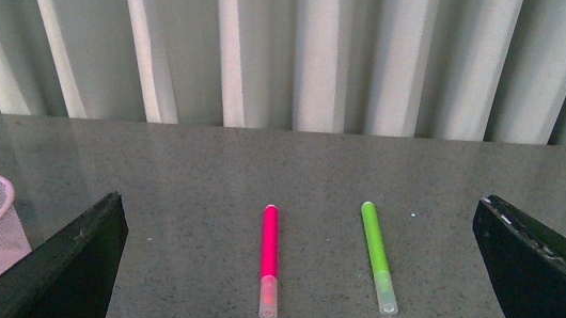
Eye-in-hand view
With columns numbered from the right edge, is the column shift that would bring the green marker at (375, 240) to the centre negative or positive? Positive.
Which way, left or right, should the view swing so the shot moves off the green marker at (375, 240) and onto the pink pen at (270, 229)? Left.
